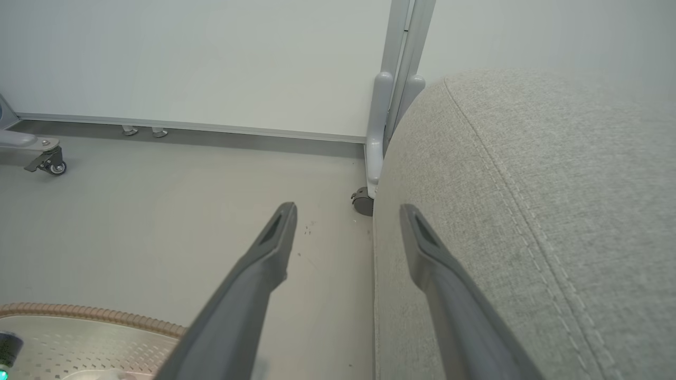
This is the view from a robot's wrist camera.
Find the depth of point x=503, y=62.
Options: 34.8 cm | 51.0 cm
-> 51.0 cm
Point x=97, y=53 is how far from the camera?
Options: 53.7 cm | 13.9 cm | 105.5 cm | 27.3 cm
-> 53.7 cm
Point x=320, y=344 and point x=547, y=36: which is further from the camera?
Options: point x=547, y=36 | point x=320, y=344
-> point x=547, y=36
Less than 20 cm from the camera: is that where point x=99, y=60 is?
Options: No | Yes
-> No
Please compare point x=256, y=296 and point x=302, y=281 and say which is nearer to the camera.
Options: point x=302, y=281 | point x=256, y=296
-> point x=256, y=296
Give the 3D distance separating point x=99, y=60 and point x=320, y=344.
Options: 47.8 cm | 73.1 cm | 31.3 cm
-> 73.1 cm
